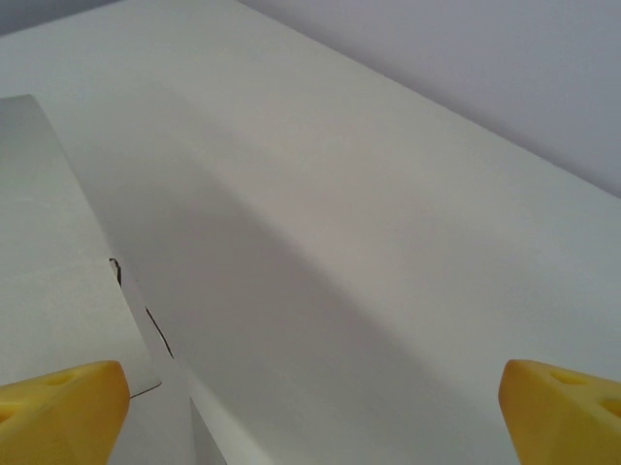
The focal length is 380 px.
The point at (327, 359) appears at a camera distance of 299 mm.
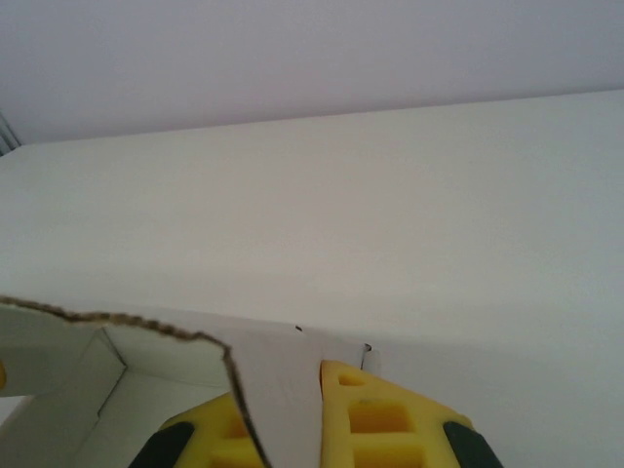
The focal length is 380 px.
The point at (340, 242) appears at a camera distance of 287 mm.
